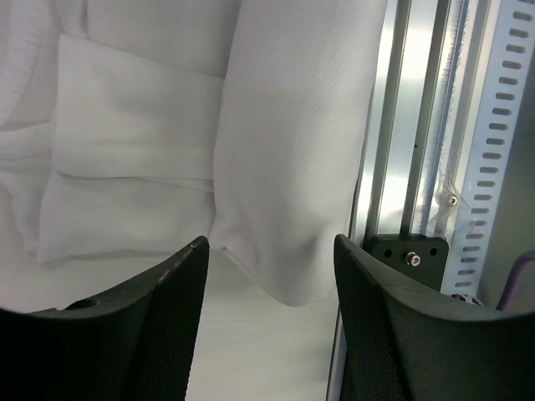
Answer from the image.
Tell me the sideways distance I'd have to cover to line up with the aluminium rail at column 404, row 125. right 3.7 inches
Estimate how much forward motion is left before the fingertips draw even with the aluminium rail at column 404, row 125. 4.2 inches
